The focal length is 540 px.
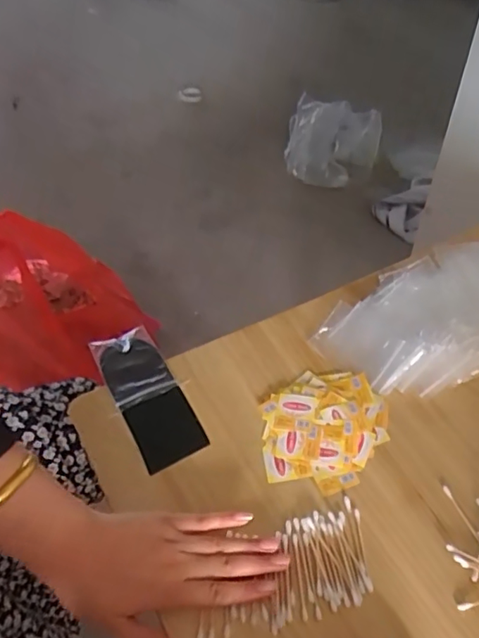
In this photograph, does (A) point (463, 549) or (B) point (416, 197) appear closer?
(A) point (463, 549)

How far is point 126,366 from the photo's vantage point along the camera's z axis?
603 millimetres

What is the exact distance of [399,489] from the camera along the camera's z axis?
1.609 ft

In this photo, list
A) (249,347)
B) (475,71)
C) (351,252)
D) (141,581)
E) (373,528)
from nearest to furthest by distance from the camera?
(141,581) < (373,528) < (249,347) < (475,71) < (351,252)

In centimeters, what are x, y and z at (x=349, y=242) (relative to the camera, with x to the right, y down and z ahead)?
(31.7, -21.0, 150.8)

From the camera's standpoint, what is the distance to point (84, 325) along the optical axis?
3.357 feet

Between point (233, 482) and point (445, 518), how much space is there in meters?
0.20

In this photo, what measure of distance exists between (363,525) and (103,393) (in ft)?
0.96

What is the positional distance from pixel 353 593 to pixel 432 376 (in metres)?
0.23

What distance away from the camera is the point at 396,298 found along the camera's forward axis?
1.999 ft

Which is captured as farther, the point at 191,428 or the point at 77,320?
the point at 77,320

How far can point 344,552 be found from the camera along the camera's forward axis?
44.5cm

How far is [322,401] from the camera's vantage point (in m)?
0.55

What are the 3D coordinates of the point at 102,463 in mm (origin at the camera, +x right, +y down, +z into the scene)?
(-126, 140, 528)

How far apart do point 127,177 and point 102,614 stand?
1629 mm

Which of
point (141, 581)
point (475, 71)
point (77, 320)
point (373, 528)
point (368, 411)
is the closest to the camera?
point (141, 581)

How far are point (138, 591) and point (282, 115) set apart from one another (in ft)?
5.85

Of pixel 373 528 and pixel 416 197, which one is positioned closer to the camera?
pixel 373 528

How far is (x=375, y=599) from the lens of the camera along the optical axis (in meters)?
0.42

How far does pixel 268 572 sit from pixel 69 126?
1895 mm

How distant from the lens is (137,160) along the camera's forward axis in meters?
1.89

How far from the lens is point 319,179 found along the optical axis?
163.1 cm

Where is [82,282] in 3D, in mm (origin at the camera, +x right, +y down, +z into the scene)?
(-289, -63, 1079)
